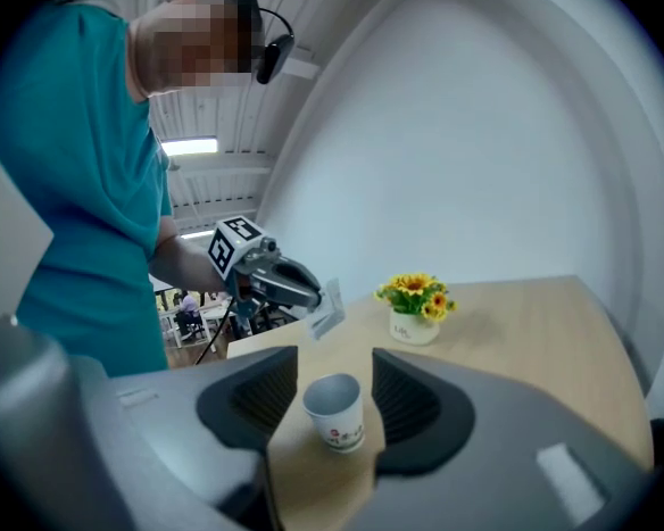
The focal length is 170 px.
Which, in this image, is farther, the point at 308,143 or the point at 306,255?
the point at 306,255

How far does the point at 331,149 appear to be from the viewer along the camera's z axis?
1.288 metres

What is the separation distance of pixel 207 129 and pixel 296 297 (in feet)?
8.267

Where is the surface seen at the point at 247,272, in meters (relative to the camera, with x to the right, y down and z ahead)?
(-0.116, 0.009, 0.220)

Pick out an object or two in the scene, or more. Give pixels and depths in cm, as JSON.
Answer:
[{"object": "paper cup", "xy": [334, 407], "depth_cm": 18.0}]

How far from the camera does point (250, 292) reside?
0.250m

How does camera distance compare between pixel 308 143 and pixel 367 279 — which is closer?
pixel 367 279

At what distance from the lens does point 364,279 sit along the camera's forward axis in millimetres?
1334

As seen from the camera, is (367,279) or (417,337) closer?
(417,337)

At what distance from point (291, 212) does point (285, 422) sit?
2.335 m

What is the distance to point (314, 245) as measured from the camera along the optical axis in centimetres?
191.0

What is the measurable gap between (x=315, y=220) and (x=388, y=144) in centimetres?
105.8

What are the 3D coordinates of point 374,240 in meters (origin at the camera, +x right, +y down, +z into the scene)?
(0.293, -0.173, 1.155)

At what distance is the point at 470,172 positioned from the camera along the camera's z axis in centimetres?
56.3

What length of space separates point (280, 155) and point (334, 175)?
1.098 meters

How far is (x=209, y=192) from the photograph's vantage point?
288.9cm

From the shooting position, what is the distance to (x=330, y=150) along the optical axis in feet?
4.265

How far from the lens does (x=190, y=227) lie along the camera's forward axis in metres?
4.046
